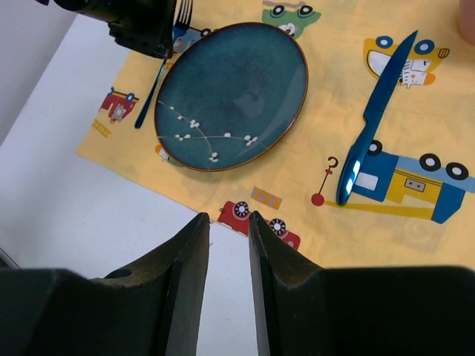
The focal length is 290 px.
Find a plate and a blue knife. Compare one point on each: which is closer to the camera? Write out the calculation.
Plate: at (234, 89), depth ≈ 39.2 cm
Blue knife: at (371, 126), depth ≈ 31.0 cm
Compare the depths: 31.0 < 39.2
Answer: blue knife
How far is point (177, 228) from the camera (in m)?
0.373
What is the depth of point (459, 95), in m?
0.285
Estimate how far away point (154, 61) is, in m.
0.484
